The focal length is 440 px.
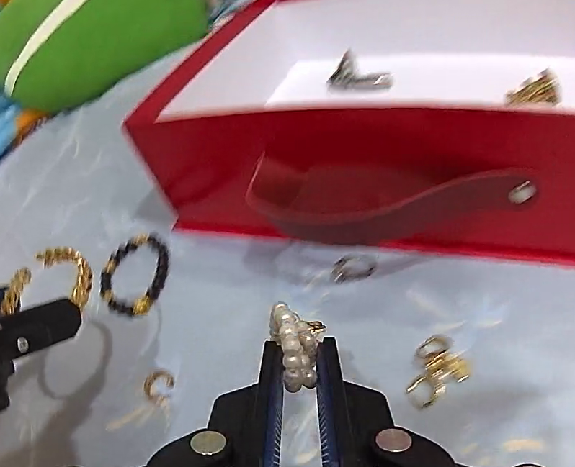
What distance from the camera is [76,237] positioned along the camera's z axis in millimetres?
353

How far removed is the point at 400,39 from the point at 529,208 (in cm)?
26.6

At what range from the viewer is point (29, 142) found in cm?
57.6

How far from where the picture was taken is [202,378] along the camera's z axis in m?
0.224

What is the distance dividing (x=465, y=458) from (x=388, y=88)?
0.305m

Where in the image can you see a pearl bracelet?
[297, 347]

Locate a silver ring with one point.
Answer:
(353, 268)

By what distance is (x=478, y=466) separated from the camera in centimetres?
15.3

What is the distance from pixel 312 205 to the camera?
23.3 cm

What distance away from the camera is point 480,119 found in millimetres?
168

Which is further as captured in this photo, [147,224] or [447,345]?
[147,224]

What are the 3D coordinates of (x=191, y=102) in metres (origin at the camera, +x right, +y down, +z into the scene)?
(-0.072, -0.098, 0.318)

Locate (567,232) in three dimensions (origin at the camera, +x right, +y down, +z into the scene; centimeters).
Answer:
(13.8, -0.1, 19.0)

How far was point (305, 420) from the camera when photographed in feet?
0.636

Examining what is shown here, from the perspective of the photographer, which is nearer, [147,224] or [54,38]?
[147,224]

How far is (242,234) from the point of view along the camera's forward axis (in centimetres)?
29.0

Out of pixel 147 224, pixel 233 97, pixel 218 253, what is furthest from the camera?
pixel 233 97

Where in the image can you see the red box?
(443, 173)

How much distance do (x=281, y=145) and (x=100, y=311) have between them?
0.167 metres

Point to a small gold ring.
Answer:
(158, 386)

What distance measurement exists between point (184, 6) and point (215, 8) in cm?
8.6
